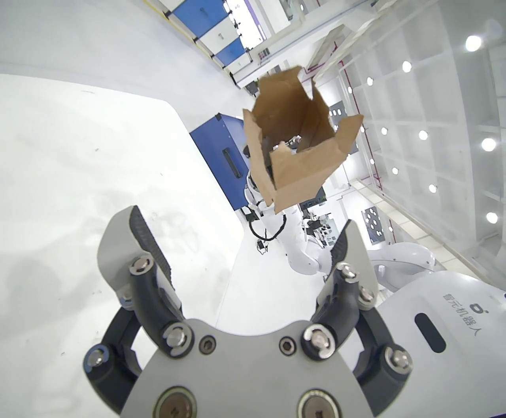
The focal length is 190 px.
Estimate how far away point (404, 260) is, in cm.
45.5
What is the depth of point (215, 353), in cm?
5.6
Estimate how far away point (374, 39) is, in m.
4.821
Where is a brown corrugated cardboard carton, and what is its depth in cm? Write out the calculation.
Pixel: (283, 112)
Edges: (251, 112), (331, 173)
Size in the image = √((331 - 251)² + (173 - 112)²) = 101 px
Actual size ≈ 10.7 cm
Distance = focal length × actual size / size in the image = 190 × 10.7 / 101 = 20.1 cm
